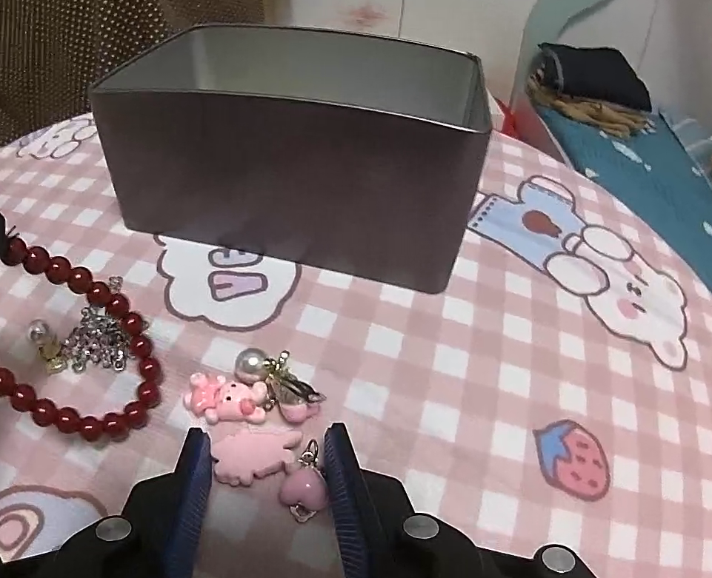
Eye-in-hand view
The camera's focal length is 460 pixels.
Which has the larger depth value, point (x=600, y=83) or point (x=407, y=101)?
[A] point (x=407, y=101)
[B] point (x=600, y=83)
B
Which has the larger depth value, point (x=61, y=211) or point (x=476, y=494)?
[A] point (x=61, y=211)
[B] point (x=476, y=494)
A
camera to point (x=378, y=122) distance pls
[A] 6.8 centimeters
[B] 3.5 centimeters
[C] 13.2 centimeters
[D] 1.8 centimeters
C
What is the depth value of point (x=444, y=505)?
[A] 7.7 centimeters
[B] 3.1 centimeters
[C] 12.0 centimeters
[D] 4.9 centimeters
C
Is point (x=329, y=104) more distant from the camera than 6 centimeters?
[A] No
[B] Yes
B
